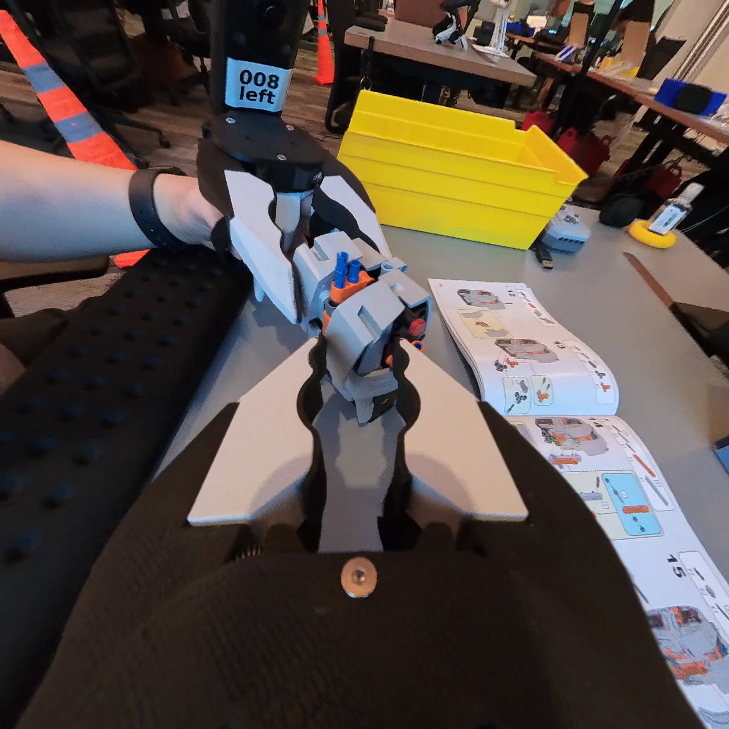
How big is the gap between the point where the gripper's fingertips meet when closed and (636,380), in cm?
30.5

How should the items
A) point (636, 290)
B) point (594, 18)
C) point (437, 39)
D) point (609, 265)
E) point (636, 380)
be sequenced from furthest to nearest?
point (594, 18), point (437, 39), point (609, 265), point (636, 290), point (636, 380)

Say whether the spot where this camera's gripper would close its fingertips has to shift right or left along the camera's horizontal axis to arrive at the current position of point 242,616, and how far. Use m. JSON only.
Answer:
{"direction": "left", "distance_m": 0.017}

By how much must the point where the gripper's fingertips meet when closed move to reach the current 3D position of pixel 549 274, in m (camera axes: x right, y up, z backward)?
(0.246, 0.106, -0.251)

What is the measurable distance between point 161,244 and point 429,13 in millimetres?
2648

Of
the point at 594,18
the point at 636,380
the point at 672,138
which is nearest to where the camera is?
the point at 636,380

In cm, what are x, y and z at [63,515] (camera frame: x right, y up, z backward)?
(-14.5, -7.3, -14.7)

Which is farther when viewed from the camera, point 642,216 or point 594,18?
point 594,18

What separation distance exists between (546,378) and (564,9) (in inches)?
314.04

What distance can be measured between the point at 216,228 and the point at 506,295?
303mm

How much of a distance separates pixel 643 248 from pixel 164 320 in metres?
0.682

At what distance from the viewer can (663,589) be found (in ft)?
0.601

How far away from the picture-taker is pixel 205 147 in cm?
18.2

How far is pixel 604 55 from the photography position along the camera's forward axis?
111.78 inches

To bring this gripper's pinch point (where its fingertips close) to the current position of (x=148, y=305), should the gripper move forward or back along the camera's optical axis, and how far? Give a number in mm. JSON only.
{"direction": "forward", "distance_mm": 85}

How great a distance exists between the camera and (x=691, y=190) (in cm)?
46.3

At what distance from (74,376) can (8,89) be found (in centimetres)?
389.2

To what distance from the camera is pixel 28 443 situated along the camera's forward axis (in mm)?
164

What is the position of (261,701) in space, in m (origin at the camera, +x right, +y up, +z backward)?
(-0.013, -0.042, -0.038)

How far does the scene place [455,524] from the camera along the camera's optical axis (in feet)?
0.210

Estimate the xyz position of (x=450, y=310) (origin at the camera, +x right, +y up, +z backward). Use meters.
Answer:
(0.090, 0.057, -0.320)

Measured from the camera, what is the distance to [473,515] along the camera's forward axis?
0.063 metres

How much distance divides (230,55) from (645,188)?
3.258m

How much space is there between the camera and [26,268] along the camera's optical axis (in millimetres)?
384

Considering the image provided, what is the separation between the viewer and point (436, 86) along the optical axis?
1283 mm

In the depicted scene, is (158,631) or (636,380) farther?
(636,380)

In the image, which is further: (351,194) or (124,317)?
(124,317)
